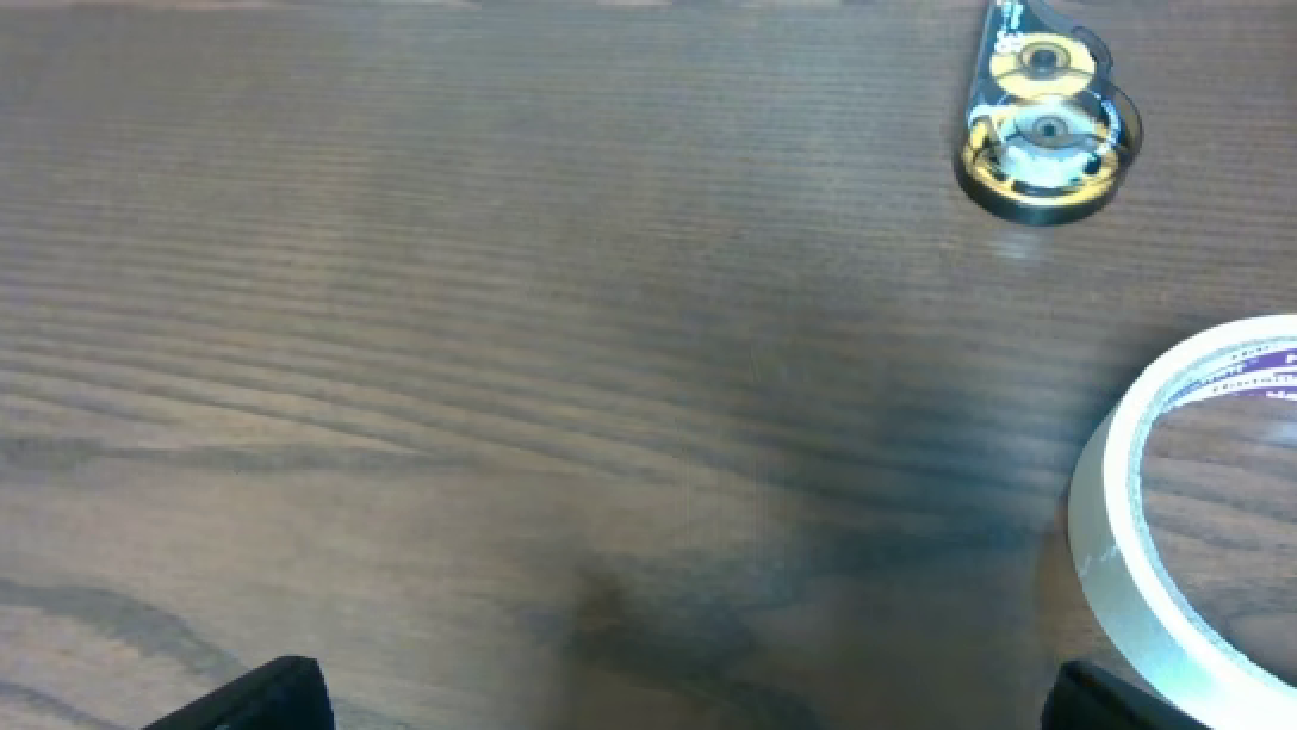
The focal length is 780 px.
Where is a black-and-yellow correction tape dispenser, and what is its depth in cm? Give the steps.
Position in the image: (1050, 120)
Edge pixels: (968, 99), (1141, 135)
Span in the image = √((1141 - 968)² + (135 - 99)²) = 177 px
Actual span ≈ 4.8 cm
Depth = focal length × actual span / span in the image = 780 × 4.8 / 177 = 21.2 cm
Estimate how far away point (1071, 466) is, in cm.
18.4
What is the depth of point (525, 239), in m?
0.236
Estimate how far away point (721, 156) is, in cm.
24.0
